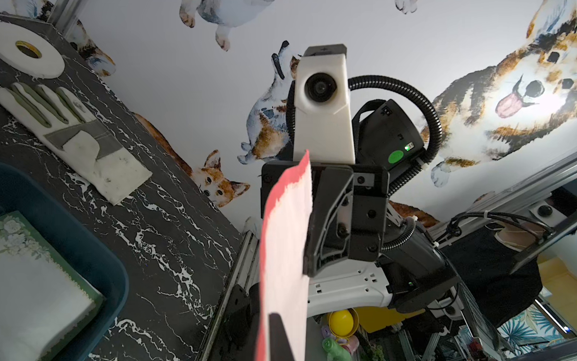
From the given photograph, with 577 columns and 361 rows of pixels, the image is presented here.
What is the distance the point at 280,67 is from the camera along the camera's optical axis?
63.3 cm

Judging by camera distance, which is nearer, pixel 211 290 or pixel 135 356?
pixel 135 356

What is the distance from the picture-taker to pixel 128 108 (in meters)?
0.696

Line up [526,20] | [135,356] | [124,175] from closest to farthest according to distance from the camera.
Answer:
[135,356] < [124,175] < [526,20]

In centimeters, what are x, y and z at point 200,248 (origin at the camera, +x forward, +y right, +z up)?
(58.5, -20.7, -14.7)

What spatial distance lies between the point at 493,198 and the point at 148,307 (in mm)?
790

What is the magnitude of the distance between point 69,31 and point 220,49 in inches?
16.23

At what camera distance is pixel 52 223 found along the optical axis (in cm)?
32.9

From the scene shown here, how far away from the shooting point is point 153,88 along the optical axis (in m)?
0.675

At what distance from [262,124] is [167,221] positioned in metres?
0.327

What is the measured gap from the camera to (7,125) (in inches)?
15.04

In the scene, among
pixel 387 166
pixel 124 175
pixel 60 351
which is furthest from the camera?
pixel 124 175

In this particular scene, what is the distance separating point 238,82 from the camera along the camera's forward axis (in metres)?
0.654

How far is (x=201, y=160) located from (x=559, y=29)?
2.755 feet

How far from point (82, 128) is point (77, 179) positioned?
0.118 m

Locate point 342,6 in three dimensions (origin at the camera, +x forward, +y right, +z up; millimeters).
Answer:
(580, 116, 357)

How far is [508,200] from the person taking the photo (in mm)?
647

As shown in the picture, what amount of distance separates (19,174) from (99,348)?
23.9 cm

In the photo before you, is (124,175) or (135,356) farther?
(124,175)

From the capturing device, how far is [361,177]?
0.212 m

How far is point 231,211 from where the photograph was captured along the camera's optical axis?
78.2 centimetres

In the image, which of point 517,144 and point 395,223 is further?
point 517,144

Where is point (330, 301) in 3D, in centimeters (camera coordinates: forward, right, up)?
(47.4, 7.2, -20.5)
